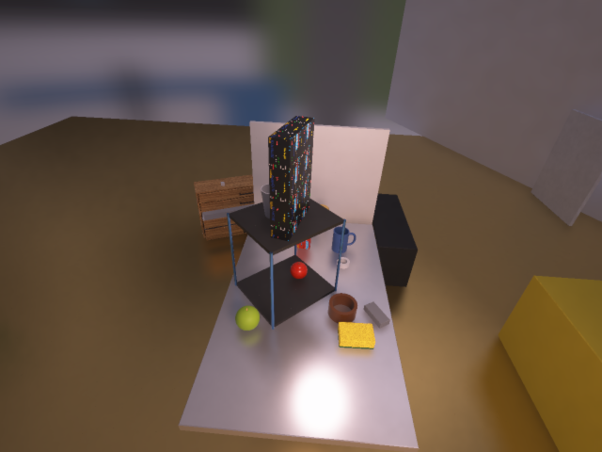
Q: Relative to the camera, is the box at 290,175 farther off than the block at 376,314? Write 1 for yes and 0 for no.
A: 0
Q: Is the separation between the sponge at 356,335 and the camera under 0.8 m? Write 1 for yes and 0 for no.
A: 0
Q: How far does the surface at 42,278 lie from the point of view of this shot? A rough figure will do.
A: Around 2.3 m.
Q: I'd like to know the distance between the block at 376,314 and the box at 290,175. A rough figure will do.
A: ~0.6 m
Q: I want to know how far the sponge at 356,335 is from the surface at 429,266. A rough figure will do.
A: About 1.8 m apart.
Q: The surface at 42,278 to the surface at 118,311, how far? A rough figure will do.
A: That's roughly 0.7 m.
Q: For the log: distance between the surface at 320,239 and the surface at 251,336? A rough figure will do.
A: Roughly 0.6 m in a straight line.
